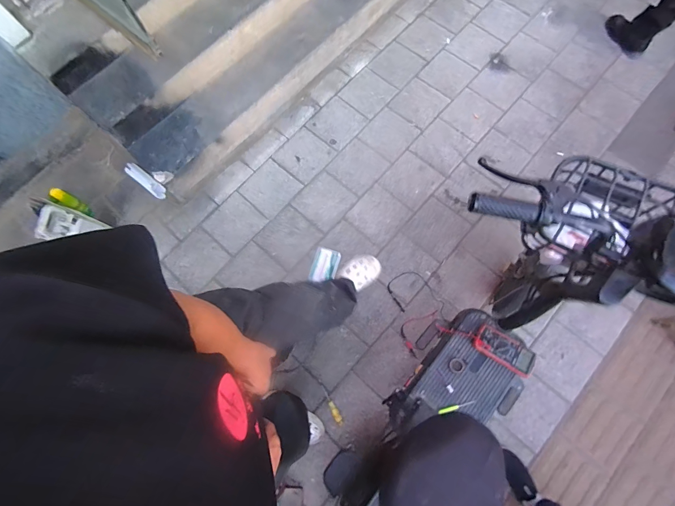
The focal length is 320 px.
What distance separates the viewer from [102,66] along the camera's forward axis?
3.814 feet

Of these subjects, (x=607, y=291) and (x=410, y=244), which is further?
(x=410, y=244)

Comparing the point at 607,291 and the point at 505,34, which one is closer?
the point at 607,291

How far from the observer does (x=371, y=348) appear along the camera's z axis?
1288 mm

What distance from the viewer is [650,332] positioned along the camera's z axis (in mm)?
1265

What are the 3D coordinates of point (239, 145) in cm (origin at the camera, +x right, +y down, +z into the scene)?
(-43.3, -47.3, 140.6)

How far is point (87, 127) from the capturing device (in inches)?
53.31

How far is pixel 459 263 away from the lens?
4.392 feet

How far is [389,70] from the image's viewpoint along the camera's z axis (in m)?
1.57

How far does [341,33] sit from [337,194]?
764mm

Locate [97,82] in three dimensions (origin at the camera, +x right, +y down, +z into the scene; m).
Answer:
(-0.872, -0.619, 1.158)

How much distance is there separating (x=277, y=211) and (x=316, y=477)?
1.10m

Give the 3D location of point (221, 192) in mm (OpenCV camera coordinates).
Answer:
(-508, -264, 1399)

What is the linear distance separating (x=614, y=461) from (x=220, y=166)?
2005 mm

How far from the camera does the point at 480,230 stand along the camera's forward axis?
1370 mm

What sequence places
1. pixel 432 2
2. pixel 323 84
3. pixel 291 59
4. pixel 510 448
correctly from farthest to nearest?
pixel 432 2 → pixel 323 84 → pixel 291 59 → pixel 510 448

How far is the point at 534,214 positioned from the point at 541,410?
1129 mm

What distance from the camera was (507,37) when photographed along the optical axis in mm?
1669

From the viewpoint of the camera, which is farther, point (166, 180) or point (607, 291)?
point (166, 180)

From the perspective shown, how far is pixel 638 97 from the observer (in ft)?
5.16

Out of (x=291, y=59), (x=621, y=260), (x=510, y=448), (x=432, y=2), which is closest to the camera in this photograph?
(x=621, y=260)

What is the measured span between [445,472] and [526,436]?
0.89m

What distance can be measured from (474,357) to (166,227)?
1.30 meters
